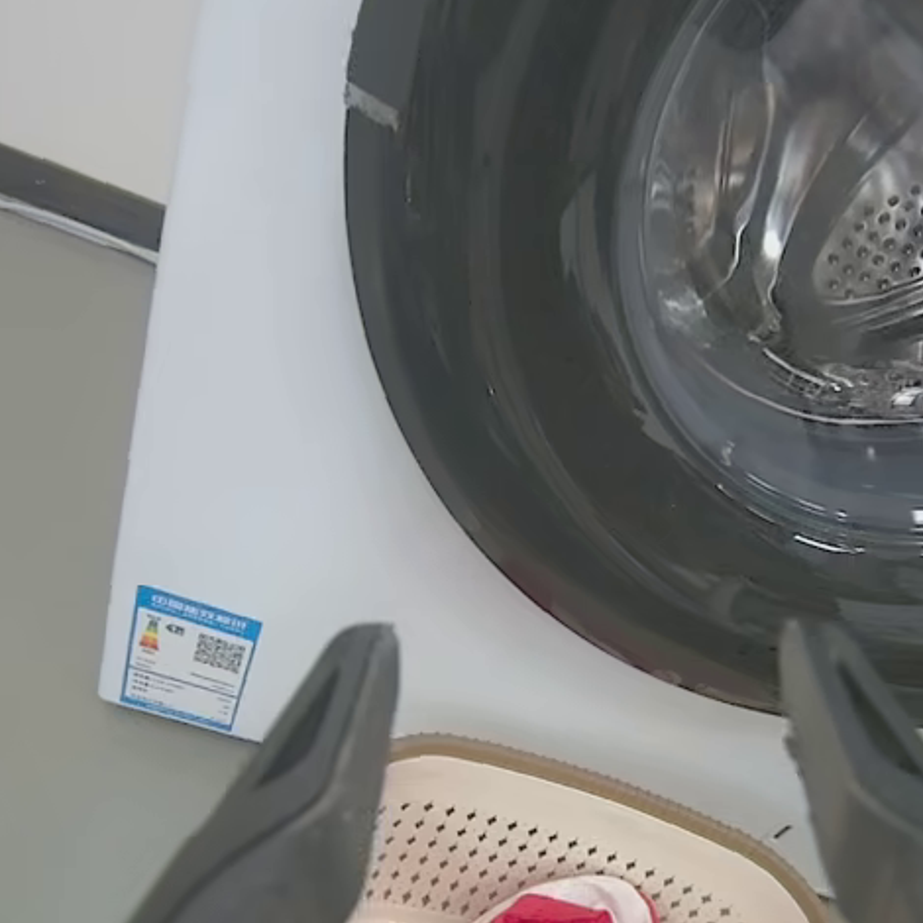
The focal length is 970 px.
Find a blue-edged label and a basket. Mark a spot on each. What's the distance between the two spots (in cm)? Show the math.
Blue-edged label: pixel (193, 643), depth: about 55.8 cm
Basket: pixel (499, 819), depth: about 56.4 cm
Offset in the image plane: about 20.5 cm
Depth offset = 56.4 - 55.8 = 0.6 cm
Distance = sqrt(offset in the image plane^2 + depth offset^2) = sqrt(20.5^2 + 0.6^2) = 20.5 cm
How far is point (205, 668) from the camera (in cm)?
57.2
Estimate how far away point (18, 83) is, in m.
0.912
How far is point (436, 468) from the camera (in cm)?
42.9
